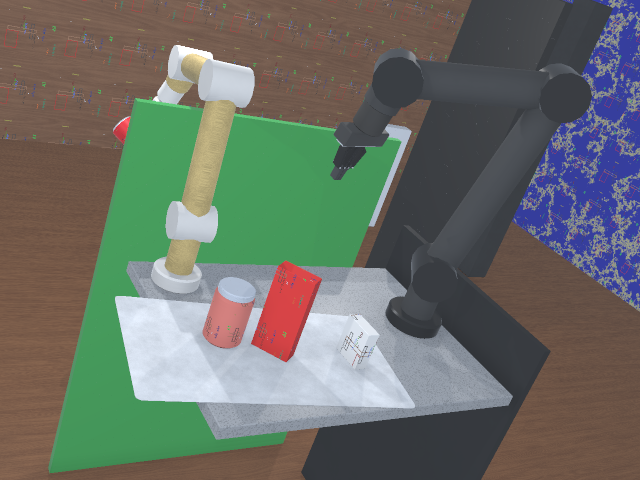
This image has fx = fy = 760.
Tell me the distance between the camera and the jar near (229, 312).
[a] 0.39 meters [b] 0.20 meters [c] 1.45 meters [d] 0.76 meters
c
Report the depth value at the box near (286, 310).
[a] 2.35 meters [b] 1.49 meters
b
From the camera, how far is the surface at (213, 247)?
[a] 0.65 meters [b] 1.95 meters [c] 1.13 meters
b
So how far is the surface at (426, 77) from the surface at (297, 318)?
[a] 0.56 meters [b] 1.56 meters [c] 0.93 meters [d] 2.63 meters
a
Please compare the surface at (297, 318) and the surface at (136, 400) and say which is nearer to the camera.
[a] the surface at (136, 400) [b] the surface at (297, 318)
b
